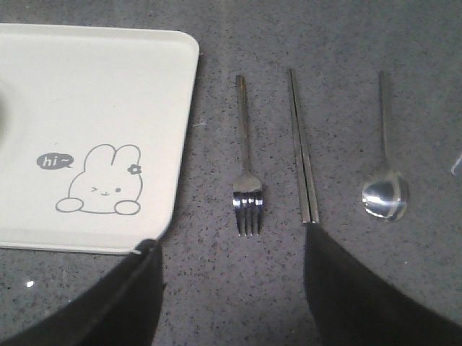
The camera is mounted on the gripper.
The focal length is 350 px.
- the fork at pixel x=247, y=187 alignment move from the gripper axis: Right by 1.2 cm, down by 5.2 cm
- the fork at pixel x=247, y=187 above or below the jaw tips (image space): Above
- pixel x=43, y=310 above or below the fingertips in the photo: Below
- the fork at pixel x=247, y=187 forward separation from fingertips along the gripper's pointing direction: 17.4 cm
